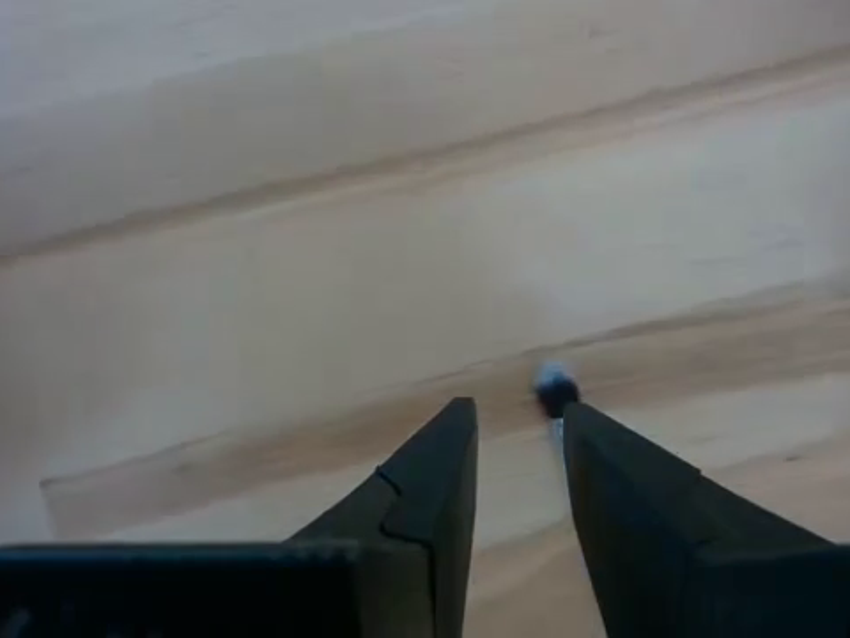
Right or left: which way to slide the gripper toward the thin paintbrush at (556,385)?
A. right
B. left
A
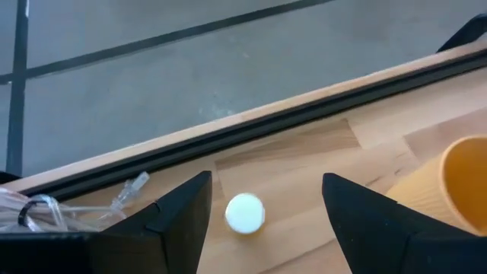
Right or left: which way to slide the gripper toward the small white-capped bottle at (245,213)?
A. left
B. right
A
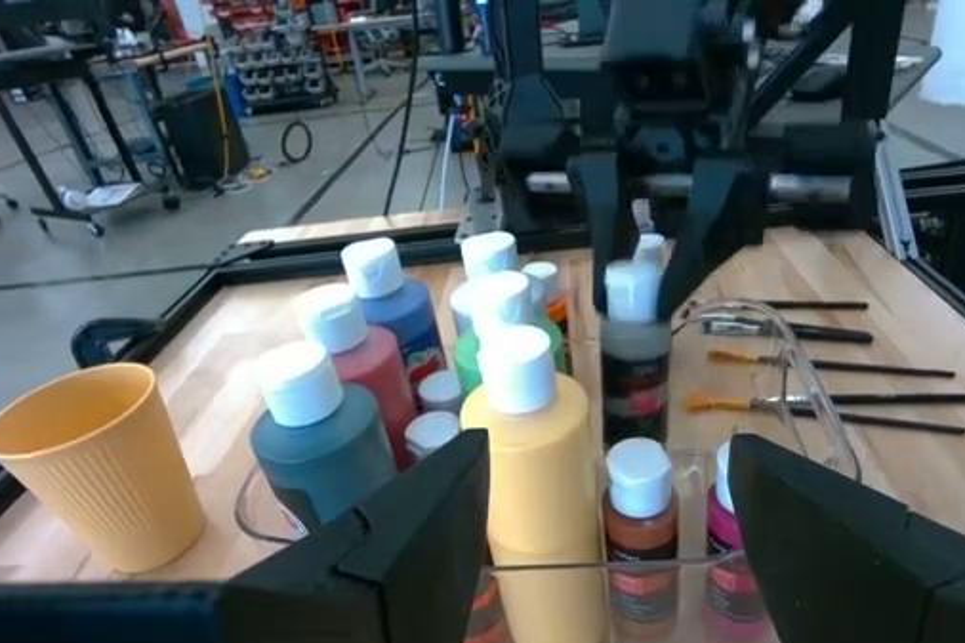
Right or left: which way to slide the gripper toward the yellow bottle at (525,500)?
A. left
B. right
A
